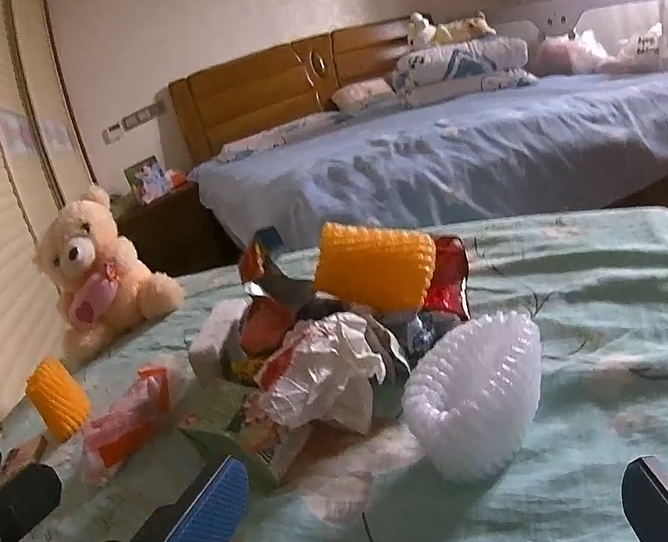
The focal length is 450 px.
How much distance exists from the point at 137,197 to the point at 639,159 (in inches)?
82.38

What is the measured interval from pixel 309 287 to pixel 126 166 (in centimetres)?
225.4

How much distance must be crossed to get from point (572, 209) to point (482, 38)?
1293mm

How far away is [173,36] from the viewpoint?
2.103 meters

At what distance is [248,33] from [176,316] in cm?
223.0

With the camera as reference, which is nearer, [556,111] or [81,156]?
[556,111]

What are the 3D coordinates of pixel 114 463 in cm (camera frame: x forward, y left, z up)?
(26.3, 15.8, -12.2)

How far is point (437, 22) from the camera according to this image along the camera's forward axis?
2605 mm

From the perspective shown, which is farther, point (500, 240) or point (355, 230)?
point (500, 240)

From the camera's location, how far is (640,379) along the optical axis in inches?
7.49

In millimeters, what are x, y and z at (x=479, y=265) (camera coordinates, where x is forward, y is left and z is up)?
(371, -124, 6)

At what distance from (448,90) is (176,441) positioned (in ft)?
5.598

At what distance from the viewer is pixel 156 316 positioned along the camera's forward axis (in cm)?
54.9

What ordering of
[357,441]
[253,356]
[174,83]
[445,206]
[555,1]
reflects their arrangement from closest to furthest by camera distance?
[357,441] → [253,356] → [445,206] → [555,1] → [174,83]

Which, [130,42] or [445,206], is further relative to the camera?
[130,42]

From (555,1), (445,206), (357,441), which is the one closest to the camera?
(357,441)

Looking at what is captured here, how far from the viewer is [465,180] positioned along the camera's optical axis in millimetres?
648

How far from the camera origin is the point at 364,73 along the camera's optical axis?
2.453 meters

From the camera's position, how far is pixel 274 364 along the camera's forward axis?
0.229 meters

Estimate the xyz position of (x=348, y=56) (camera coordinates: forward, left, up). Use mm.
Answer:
(2402, -28, 1248)

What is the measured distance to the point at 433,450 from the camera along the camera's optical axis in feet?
0.570

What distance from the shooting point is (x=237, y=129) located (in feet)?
7.496

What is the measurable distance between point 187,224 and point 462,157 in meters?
1.671
